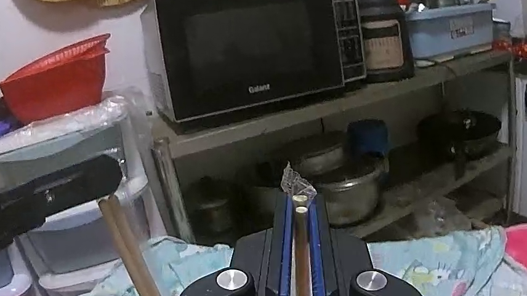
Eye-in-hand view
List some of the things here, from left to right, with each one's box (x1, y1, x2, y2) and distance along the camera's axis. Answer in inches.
metal pot: [185, 177, 235, 234]; 39.8 in
metal pot: [244, 185, 284, 217]; 41.2 in
metal pot: [276, 132, 347, 180]; 39.4 in
metal pot: [313, 156, 387, 227]; 36.6 in
blue plastic storage box: [406, 3, 494, 59]; 44.2 in
metal pot: [417, 111, 501, 171]; 48.1 in

